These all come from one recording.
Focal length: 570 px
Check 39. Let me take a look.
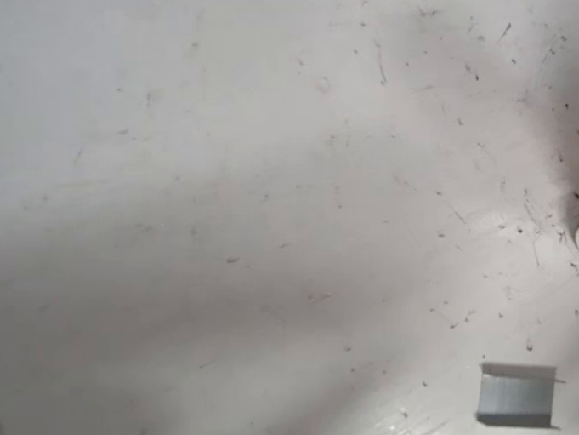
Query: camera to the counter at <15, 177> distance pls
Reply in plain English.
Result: The counter at <15, 177> sits about 13.7 centimeters away.
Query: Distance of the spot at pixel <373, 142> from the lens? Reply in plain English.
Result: Estimated at 15.0 centimeters.
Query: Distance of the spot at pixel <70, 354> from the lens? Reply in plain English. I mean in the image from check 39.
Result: Roughly 13.6 centimeters from the viewpoint.
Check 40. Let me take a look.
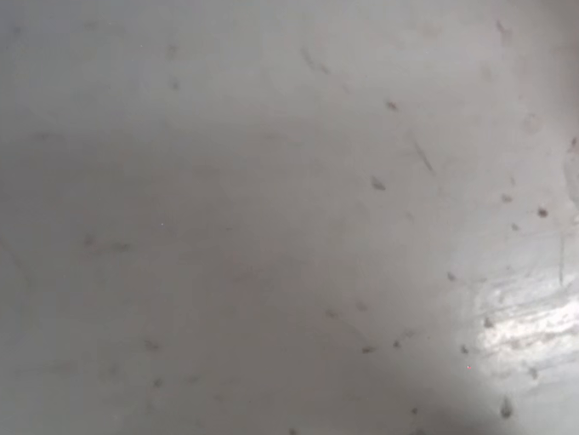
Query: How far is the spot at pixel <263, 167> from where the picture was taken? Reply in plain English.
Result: Maybe 8.2 centimeters.
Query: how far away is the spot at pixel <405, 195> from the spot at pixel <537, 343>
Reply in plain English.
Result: I'd say 3.2 centimeters.
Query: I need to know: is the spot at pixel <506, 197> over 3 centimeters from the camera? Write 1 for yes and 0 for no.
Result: 1
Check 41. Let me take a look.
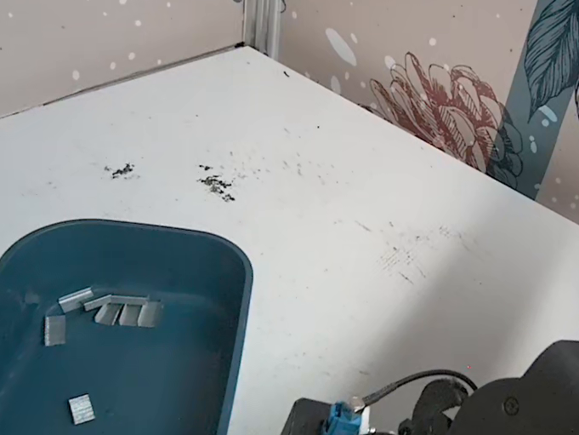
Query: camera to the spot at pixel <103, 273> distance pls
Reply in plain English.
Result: Close to 53.7 centimeters.
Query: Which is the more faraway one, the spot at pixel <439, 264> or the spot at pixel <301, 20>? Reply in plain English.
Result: The spot at pixel <301, 20> sits farther back.
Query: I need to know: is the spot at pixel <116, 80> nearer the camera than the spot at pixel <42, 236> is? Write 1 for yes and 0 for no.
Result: 0
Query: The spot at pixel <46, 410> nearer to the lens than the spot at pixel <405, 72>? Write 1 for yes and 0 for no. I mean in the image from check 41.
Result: 1
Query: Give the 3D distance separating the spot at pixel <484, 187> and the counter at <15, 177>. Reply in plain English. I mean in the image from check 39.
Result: Around 10.6 centimeters.
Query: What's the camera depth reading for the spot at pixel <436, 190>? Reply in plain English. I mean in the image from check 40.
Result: Roughly 8.1 centimeters from the viewpoint.
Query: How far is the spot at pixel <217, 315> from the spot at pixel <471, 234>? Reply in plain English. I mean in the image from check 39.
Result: 6.7 centimeters or so.
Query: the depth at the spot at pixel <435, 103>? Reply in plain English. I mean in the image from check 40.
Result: Around 7.8 centimeters.
